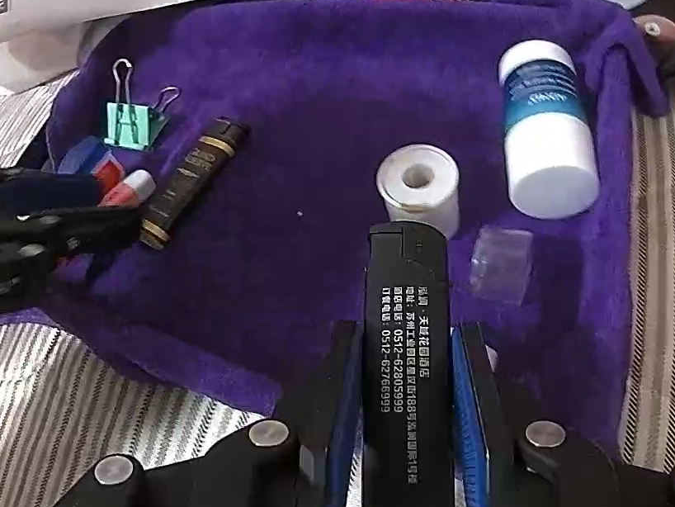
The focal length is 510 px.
A straight line from the dark tube at (x=192, y=183) to the white roll at (x=419, y=185) would be 5 inches long.
Between the purple towel and the blue-labelled bottle, the one closer to the camera is the blue-labelled bottle.
The estimated distance from the blue-labelled bottle at (x=547, y=142) to the purple towel at (x=314, y=92) is 6 inches.
